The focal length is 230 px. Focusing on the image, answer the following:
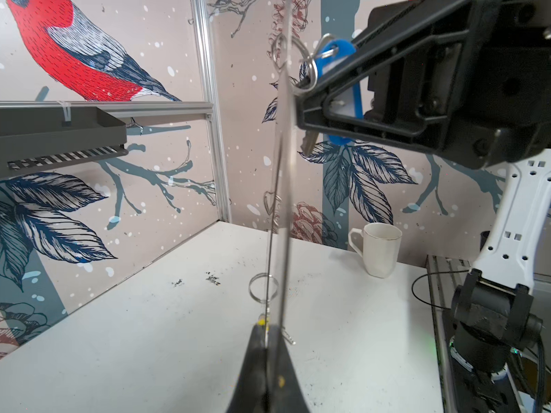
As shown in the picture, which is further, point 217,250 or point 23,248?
point 217,250

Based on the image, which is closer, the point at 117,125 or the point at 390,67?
the point at 390,67

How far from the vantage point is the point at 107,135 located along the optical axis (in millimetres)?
435

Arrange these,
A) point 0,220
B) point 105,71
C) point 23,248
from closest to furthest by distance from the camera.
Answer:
point 0,220
point 23,248
point 105,71

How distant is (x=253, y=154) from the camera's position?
0.833 m

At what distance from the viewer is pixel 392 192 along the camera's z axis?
664 millimetres

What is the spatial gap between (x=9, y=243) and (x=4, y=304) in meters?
0.114

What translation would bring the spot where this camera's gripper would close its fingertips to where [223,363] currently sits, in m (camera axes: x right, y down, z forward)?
(-0.086, 0.208, 0.313)

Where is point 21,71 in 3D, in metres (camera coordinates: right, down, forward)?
(-0.500, -0.249, 0.428)

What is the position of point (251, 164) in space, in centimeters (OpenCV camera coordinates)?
(-9.2, -14.7, 85.6)

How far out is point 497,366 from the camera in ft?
1.196

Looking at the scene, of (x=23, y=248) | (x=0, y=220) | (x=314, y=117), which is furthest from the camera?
(x=23, y=248)

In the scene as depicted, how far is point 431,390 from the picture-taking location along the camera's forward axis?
1.208ft

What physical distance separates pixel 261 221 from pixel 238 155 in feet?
0.836

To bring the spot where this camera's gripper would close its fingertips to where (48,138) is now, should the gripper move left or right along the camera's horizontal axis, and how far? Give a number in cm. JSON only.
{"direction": "left", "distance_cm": 36.0}

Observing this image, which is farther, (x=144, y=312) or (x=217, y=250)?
(x=217, y=250)

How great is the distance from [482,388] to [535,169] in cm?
29.9

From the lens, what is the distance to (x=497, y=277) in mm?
344

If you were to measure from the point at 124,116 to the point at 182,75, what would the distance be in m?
0.259

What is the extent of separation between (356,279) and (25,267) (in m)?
0.746

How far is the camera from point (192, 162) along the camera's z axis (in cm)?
82.8

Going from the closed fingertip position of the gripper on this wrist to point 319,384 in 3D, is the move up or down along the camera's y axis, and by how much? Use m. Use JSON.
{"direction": "down", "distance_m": 0.213}

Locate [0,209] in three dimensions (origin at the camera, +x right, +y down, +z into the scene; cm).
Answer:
(-53.8, 0.5, 42.9)

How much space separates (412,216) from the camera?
2.182ft

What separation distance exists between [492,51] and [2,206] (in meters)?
0.712

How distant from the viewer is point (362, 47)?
10.7 centimetres

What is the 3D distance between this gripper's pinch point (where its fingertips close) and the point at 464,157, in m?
0.124
